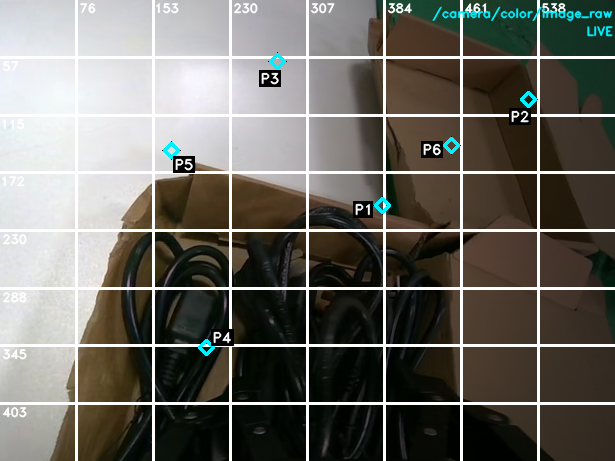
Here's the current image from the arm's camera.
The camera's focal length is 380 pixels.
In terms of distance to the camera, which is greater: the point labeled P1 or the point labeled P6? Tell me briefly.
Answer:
The point labeled P6 is further away.
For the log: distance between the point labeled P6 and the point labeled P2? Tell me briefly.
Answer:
I'd say 11.6 centimeters.
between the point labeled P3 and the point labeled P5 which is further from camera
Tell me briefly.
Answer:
The point labeled P3 is deeper.
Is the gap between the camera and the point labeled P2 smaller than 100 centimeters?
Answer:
yes
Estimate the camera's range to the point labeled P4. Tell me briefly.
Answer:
About 22.3 centimeters.
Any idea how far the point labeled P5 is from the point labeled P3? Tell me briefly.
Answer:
Around 15.5 centimeters, point to point.
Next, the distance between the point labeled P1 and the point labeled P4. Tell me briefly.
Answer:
Close to 20.1 centimeters.
